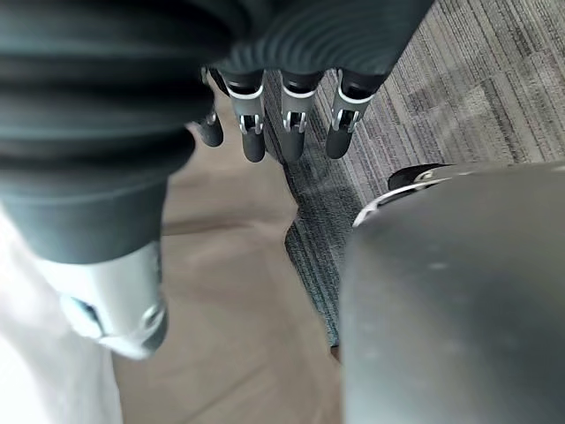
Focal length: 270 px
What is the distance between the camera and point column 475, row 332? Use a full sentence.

From the viewpoint of this photo, point column 475, row 332 is 8.1 centimetres away.

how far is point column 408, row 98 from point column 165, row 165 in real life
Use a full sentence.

The distance of point column 165, row 165 from point column 408, row 98 is about 60.3 centimetres.

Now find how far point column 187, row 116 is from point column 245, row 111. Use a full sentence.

A string stretched from point column 245, row 111 to point column 187, row 116 would measure 9.4 centimetres.

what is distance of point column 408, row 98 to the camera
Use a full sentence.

Point column 408, row 98 is at a depth of 53.4 centimetres.

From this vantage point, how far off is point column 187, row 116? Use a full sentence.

Relative to the camera, point column 187, row 116 sits at a depth of 5.9 centimetres.

